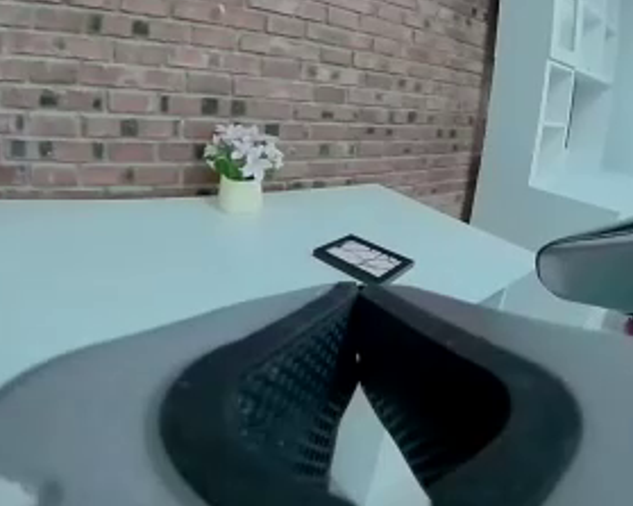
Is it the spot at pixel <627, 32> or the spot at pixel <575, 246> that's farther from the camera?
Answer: spot at pixel <627, 32>
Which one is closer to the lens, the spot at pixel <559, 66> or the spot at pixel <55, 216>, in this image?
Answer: spot at pixel <55, 216>
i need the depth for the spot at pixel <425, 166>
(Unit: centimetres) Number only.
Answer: 124.0
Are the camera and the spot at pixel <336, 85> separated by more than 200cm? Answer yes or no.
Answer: no
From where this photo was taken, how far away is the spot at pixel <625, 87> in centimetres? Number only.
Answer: 138.1
